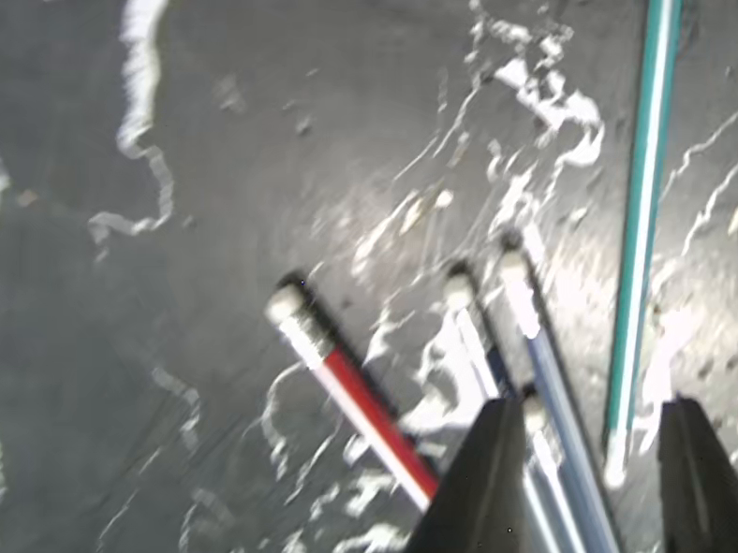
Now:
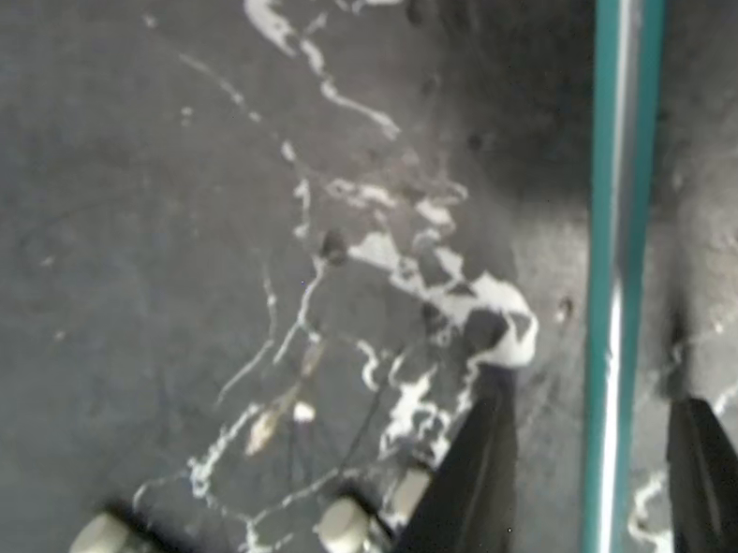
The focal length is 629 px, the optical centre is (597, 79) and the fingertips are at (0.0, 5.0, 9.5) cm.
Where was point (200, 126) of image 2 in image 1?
out of view
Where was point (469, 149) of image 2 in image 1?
[578, 4]
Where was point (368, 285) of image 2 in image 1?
[503, 98]
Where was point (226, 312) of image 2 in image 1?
[411, 117]
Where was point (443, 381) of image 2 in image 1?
[539, 175]
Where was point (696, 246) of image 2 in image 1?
[700, 77]
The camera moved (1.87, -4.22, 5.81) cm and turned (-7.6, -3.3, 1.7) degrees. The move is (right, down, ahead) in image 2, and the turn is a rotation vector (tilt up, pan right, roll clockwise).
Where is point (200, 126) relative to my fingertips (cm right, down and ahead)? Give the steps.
Match in image 1: out of view, so can't triangulate
Depth ≈ 7.7 cm
Right of the camera = (x − centre x) × depth / focal length = (200 − 597) × 7.7 / 629 = -4.9 cm
Down from the camera = (y − centre y) × depth / focal length = (126 − 79) × 7.7 / 629 = 0.6 cm
Offset = (right, down, depth) − fingertips = (-4.9, 0.6, 7.7) − (0.0, 5.0, 9.5) = (-4.9, -4.4, -1.8) cm
Between the fingers? no
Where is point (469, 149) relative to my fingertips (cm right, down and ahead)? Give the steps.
Match in image 1: (578, 4)
Lens distortion: small
Without the rotation = (578, 4) rotated by (7.6, 3.3, -1.7) degrees = (611, -82)
Parallax in y = -82 − 149 = -231 px
Pixels from centre = -82 − 79 = -161 px
Depth = (focal length × move down − pixels from centre × move ahead) / parallax = (629 × (-4.22) − (-161) × 5.81) / (-231) = (-2654.38 − (-935.41)) / (-231) = -1718.97 / (-231) = 7.4 cm
Right of the camera = (x − centre x) × depth / focal length = (469 − 597) × 7.4 / 629 = -1.5 cm
Down from the camera = (y − centre y) × depth / focal length = (149 − 79) × 7.4 / 629 = 0.8 cm
Offset = (right, down, depth) − fingertips = (-1.5, 0.8, 7.4) − (0.0, 5.0, 9.5) = (-1.5, -4.2, -2.1) cm
Between the fingers? no
